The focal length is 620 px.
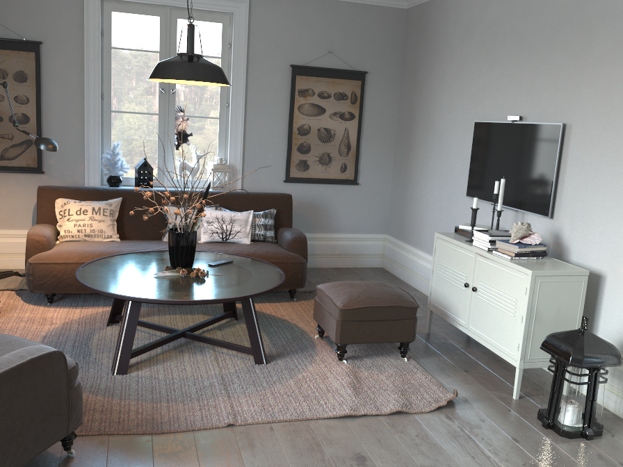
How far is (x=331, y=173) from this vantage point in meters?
6.25

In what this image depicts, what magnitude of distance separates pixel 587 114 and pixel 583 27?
1.76 feet

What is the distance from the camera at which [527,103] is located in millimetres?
4271

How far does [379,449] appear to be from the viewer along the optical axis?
2.87 m

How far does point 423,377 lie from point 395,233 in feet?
9.24

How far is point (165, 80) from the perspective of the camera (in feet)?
12.8

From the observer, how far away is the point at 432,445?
2935mm

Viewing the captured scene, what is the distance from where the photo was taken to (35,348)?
2388 mm

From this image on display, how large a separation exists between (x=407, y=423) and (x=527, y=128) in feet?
7.31

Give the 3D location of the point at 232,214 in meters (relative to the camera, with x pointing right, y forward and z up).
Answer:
(-0.66, 5.19, 0.16)

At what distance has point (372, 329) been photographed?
3805 mm

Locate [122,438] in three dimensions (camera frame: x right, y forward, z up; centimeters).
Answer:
(-87, 282, -94)

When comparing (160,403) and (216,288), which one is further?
(216,288)

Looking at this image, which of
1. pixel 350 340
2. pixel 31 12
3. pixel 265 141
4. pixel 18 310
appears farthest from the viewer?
pixel 265 141

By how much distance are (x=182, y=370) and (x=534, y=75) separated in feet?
9.86

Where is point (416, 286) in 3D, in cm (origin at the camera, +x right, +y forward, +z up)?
(99, 580, -50)

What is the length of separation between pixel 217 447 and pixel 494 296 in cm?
187

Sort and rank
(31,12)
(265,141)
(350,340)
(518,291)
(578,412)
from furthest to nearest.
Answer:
(265,141)
(31,12)
(350,340)
(518,291)
(578,412)

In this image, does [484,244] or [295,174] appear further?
[295,174]

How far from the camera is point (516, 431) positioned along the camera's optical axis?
10.2 ft

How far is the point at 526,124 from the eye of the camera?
422cm

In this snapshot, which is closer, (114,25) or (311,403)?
(311,403)

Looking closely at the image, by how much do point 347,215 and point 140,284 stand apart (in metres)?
3.18
